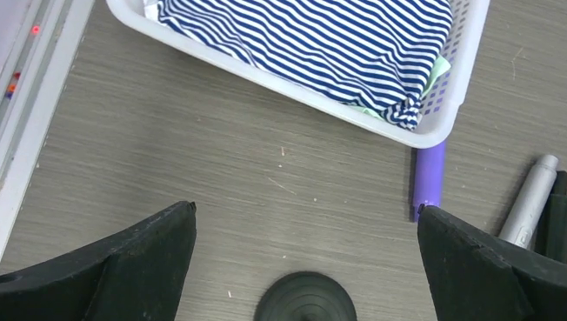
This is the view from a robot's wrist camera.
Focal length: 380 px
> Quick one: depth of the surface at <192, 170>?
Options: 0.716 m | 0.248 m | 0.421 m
0.421 m
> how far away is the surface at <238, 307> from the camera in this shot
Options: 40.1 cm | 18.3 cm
40.1 cm
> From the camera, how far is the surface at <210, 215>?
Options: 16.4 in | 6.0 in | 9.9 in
16.4 in
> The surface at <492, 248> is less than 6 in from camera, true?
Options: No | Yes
Yes
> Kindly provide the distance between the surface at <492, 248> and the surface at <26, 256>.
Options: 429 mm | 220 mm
429 mm
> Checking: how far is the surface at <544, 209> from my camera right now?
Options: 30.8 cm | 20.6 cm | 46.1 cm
46.1 cm
